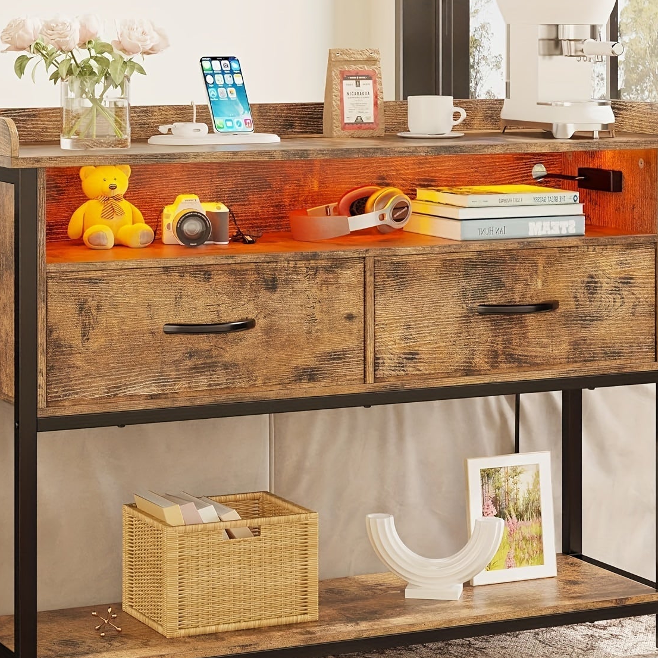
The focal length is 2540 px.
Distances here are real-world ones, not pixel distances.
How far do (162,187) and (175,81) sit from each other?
22.6ft

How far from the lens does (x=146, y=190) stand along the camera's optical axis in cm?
475

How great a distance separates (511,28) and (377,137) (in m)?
0.44

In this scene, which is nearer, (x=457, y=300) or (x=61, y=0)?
(x=457, y=300)

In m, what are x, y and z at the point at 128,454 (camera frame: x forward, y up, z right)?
(4.75, -0.24, -0.37)

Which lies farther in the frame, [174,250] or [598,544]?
[598,544]

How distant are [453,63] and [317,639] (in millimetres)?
7138

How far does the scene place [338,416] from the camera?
5.00 meters

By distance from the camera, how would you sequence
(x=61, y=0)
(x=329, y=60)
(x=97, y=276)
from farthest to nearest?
(x=61, y=0)
(x=329, y=60)
(x=97, y=276)

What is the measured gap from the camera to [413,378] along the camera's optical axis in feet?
14.7

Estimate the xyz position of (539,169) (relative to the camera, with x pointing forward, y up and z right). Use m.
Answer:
(5.14, 0.32, 0.43)

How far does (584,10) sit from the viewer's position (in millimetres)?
4964

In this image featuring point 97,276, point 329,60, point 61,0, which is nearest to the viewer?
point 97,276

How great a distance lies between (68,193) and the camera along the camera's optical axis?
4655 mm

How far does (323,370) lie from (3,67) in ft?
23.2

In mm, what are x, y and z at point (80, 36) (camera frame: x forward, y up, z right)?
(4365, 503, -427)

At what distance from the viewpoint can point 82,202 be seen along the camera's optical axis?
4.69 metres

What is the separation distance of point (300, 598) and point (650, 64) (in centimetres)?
499

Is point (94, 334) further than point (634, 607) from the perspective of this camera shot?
No

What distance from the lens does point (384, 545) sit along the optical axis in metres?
4.82

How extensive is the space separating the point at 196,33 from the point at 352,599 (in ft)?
23.3

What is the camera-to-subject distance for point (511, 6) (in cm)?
507

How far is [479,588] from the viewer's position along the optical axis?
5.07 meters
